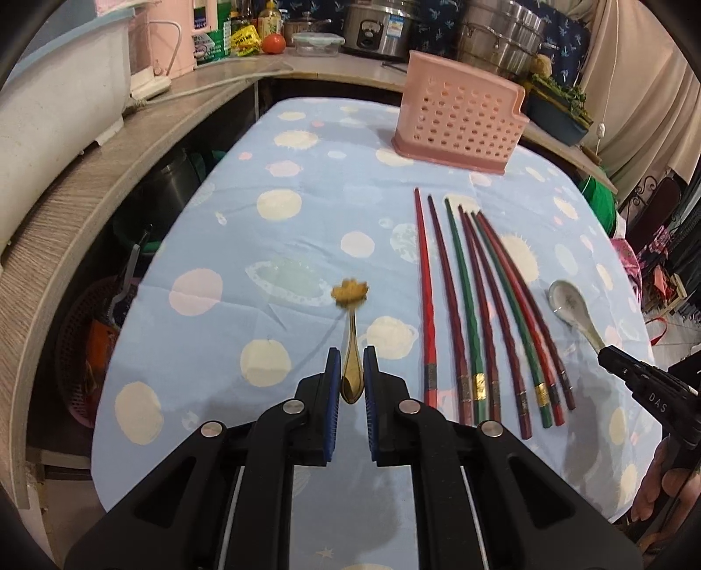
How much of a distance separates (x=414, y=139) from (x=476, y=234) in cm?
15.6

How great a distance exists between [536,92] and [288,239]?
33.79 inches

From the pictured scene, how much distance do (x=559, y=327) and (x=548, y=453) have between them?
0.13 m

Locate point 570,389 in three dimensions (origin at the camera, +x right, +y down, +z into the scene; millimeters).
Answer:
(203, 97, 173)

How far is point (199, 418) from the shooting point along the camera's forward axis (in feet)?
0.46

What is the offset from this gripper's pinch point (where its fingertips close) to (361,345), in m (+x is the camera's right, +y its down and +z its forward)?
(0.007, 0.008, 0.054)

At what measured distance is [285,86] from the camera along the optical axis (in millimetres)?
517

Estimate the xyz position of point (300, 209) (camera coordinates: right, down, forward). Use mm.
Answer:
(-49, -72, 249)

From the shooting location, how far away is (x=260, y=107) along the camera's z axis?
0.54m

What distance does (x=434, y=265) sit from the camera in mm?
232

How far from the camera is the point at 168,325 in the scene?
6.70 inches

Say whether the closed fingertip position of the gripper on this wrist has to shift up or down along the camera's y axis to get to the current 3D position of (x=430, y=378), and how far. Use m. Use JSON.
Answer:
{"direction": "down", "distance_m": 0.030}

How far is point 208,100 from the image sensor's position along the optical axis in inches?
10.28

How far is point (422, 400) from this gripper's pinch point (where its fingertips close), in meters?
0.08

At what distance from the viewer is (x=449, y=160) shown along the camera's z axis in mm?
333

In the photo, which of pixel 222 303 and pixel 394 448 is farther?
pixel 222 303

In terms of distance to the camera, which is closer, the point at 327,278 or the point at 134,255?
the point at 327,278

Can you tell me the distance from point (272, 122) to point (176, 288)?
31.0 cm

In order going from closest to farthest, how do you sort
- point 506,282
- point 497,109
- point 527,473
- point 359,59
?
point 527,473
point 506,282
point 497,109
point 359,59

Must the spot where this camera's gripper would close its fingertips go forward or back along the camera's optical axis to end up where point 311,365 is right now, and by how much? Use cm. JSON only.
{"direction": "forward", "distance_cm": 4.2}

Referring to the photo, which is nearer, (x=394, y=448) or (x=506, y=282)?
(x=394, y=448)

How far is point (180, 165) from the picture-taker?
1.291 ft

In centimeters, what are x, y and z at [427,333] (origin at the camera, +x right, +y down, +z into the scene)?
(5.7, 3.6, 19.2)

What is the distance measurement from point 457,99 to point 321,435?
0.36 m

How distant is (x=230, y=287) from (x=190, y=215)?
0.11 m

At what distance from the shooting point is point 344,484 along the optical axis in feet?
0.43

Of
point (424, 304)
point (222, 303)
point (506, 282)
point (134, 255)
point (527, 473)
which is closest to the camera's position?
point (527, 473)
